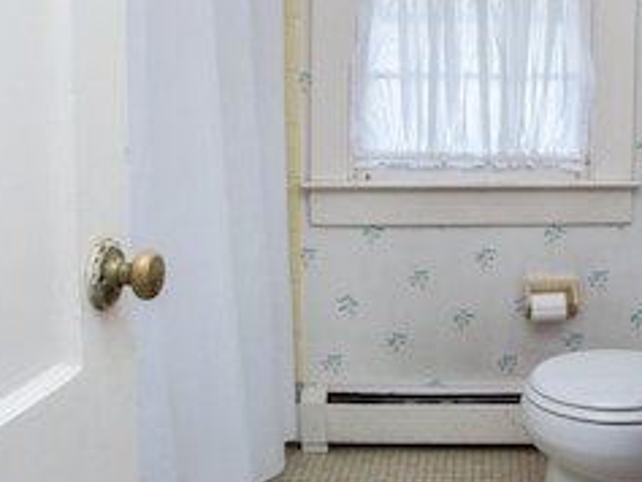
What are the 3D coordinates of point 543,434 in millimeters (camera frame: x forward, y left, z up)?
(1835, -521, -447)

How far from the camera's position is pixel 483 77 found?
225 cm

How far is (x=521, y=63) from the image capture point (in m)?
2.22

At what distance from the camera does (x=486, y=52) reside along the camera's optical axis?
2.23 meters

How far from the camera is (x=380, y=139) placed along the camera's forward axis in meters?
2.38

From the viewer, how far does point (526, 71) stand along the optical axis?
2224 mm

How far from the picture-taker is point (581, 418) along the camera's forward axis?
175cm

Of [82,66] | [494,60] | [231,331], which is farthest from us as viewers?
[494,60]

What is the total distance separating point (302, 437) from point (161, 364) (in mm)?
1020

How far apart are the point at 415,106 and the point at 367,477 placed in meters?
1.08

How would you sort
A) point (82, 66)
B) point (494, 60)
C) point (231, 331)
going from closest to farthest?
point (82, 66) < point (231, 331) < point (494, 60)

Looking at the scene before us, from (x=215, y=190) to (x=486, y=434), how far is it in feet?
4.00

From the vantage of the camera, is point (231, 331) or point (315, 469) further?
point (315, 469)

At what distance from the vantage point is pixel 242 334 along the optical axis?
2066 mm

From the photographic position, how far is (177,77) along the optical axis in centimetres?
167

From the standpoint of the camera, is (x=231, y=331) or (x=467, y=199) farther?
(x=467, y=199)

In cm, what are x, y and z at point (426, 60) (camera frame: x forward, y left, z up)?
(228, -31, 53)

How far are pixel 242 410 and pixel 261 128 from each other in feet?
2.32

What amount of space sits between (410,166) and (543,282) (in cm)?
53

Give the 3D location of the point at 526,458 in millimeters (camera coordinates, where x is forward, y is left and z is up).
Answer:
(2404, -631, -652)

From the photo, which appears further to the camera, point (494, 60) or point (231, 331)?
point (494, 60)

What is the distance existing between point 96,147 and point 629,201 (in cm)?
182

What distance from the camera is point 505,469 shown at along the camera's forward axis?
2.36 meters
